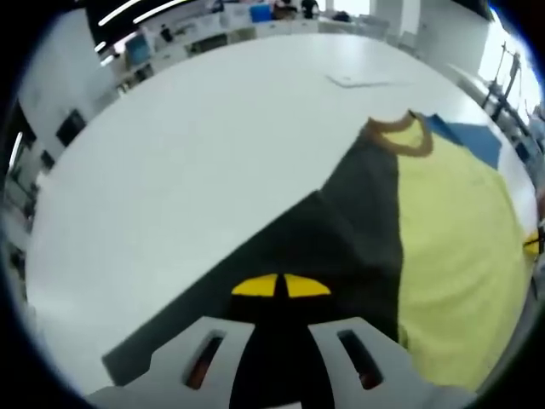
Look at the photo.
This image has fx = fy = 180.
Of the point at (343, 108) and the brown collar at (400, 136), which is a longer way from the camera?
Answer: point at (343, 108)
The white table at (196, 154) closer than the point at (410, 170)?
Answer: No.
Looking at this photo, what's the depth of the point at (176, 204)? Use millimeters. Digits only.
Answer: 160
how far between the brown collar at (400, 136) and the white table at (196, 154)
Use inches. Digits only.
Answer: 9.9
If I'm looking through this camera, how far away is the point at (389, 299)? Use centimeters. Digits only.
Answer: 10.1
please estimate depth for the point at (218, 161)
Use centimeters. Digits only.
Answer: 18.3
